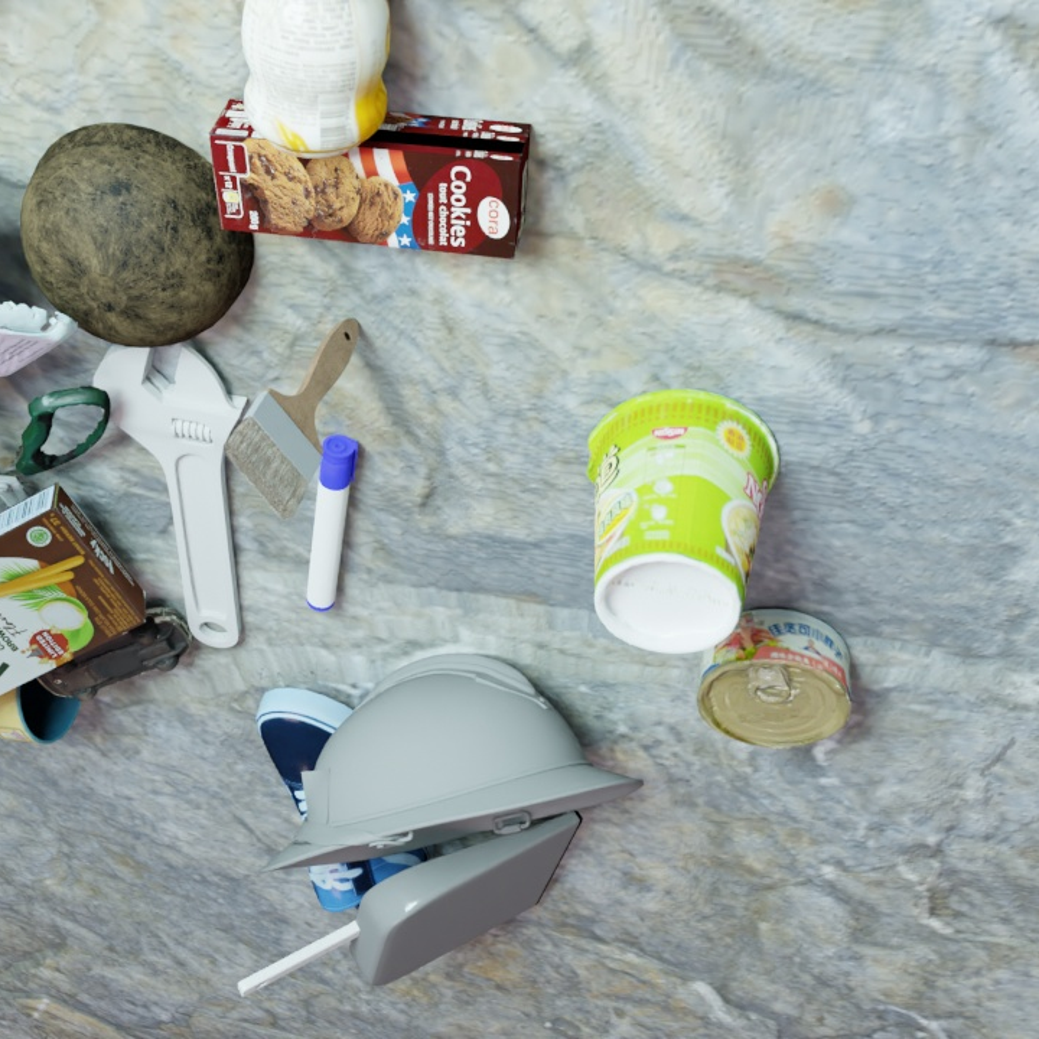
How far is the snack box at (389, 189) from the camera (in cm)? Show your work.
Endpoints: (211, 163), (525, 191)
Actual span: about 14.5 cm
Apparent span = sqrt((525 - 211)^2 + (191 - 163)^2) = 315 px
Focal length: about 1320 px
Depth = focal length * actual span / apparent span = 1320 * 14.5 / 315 = 60.8 cm
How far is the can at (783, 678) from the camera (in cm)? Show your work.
Endpoints: (701, 678), (850, 678)
Actual span: about 8.8 cm
Apparent span = 850 - 701 = 149 px
Depth = focal length * actual span / apparent span = 1320 * 8.8 / 149 = 78.0 cm
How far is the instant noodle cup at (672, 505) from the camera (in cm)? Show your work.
Endpoints: (683, 389), (683, 653)
Actual span: about 13.4 cm
Apparent span = 653 - 389 = 264 px
Depth = focal length * actual span / apparent span = 1320 * 13.4 / 264 = 67.0 cm
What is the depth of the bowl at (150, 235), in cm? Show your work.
Endpoints: (21, 237), (253, 237)
Actual span: about 11.7 cm
Apparent span = 253 - 21 = 232 px
Depth = focal length * actual span / apparent span = 1320 * 11.7 / 232 = 66.6 cm
